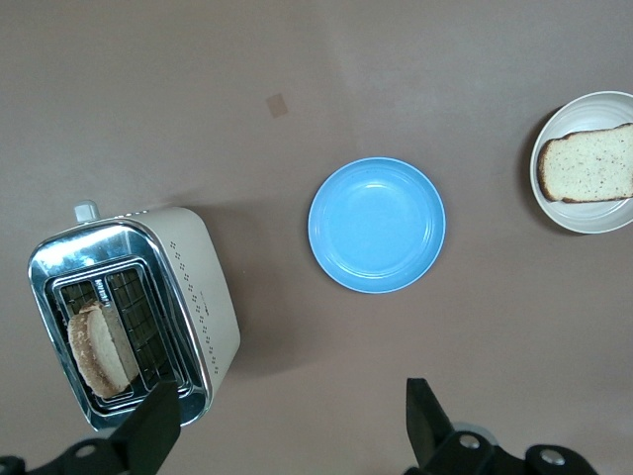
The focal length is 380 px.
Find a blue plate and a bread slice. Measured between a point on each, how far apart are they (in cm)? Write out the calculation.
Blue plate: pixel (377, 222), depth ≈ 56.7 cm
Bread slice: pixel (586, 167), depth ≈ 54.7 cm
Difference in the image plane ≈ 30.8 cm
Depth difference = 56.7 - 54.7 = 2.0 cm
Distance = √(difference in the image plane² + depth difference²) = √(30.8² + 2.0²) = 30.9 cm
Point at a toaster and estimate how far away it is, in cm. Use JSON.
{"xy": [148, 264], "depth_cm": 40.3}
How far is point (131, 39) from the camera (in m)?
0.53
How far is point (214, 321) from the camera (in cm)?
48.3
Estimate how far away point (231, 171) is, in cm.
56.4
